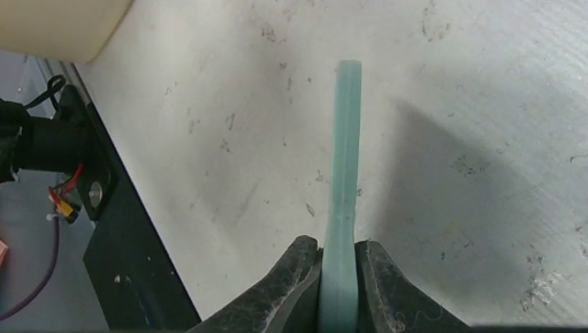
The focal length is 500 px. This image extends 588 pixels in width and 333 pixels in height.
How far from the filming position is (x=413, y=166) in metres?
0.289

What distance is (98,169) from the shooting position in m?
0.598

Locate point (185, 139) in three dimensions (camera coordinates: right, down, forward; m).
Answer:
(-0.098, -0.024, 0.477)

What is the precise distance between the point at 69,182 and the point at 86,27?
0.185 m

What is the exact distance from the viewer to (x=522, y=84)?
24.5 centimetres

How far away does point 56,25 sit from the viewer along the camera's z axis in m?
0.577

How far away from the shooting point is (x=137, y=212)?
532 mm

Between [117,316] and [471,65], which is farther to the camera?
[117,316]

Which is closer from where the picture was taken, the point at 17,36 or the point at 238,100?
the point at 238,100

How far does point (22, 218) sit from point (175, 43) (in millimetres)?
464

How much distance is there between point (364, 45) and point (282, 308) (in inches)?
10.36

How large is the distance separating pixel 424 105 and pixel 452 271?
96mm

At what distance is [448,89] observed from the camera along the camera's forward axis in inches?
10.88

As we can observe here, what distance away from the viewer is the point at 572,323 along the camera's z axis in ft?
0.704

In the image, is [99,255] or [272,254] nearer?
[272,254]

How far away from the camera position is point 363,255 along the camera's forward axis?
123 mm

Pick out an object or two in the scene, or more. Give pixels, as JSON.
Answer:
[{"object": "brush", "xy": [345, 146]}]

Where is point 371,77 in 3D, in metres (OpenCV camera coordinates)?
(0.050, -0.056, 0.319)
